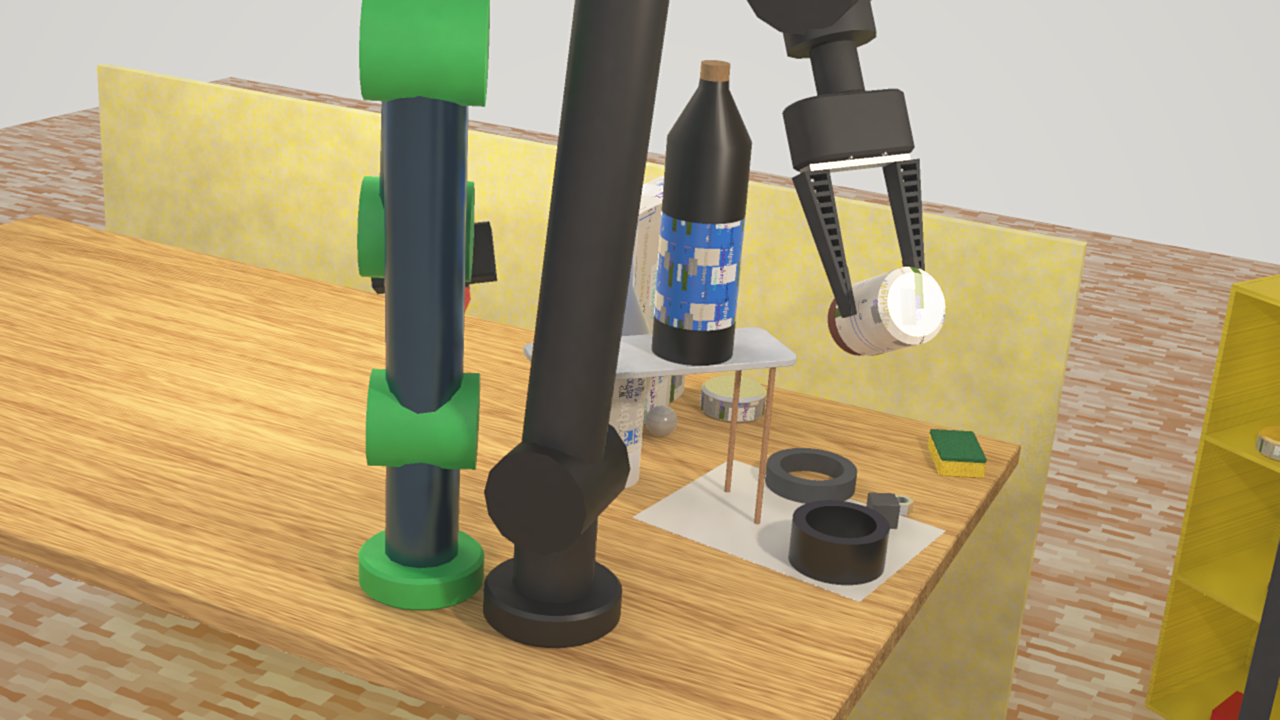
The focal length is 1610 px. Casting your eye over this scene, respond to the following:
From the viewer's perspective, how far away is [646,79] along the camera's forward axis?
136.1cm

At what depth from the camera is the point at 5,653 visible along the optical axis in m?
2.926

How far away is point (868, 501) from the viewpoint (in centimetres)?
182.2

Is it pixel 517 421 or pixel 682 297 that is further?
pixel 517 421

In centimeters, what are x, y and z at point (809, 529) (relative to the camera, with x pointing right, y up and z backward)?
(17.8, -17.8, -169.0)

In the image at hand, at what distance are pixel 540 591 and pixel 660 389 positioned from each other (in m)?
0.578

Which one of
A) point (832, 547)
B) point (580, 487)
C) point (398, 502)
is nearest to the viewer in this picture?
point (580, 487)

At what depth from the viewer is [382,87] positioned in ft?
4.431

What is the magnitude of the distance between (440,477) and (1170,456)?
9.870 feet

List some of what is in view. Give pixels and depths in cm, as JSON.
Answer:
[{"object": "bottle", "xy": [702, 225], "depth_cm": 163.8}, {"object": "ball", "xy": [661, 421], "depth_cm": 198.9}]

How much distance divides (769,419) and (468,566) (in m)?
0.377

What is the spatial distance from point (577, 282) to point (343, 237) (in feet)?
4.324

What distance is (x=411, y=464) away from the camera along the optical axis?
1547 millimetres

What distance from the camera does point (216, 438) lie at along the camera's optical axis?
1.921 m

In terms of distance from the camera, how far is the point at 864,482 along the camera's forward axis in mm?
1925

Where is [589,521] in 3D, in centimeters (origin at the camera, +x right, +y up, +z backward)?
(-4.7, -15.0, -149.3)

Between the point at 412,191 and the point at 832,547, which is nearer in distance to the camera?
the point at 412,191

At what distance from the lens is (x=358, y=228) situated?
4.879 feet
